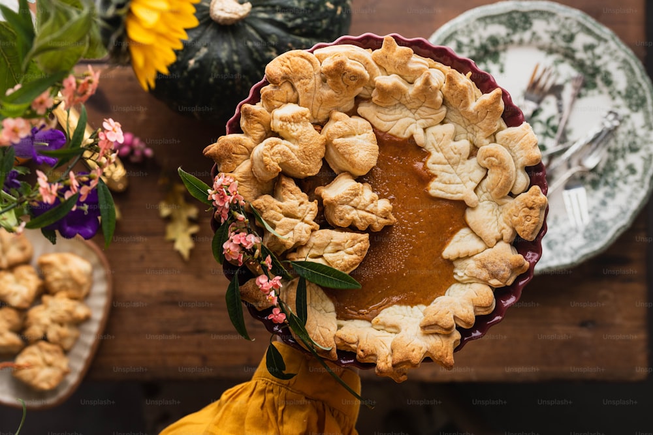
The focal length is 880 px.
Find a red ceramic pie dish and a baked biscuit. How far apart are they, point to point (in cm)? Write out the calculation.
Red ceramic pie dish: at (507, 117), depth ≈ 72.1 cm
Baked biscuit: at (42, 366), depth ≈ 89.9 cm
Gap in the image plane ≈ 49.9 cm
Depth gap = 89.9 - 72.1 = 17.8 cm
Total distance = √(gap in the image plane² + depth gap²) = √(49.9² + 17.8²) = 53.0 cm
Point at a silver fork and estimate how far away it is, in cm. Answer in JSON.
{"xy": [584, 165], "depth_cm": 90.1}
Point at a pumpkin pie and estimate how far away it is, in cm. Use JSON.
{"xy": [387, 195], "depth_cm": 72.8}
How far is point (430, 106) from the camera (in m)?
0.714
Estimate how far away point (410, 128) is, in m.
0.721
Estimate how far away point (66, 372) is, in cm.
91.0
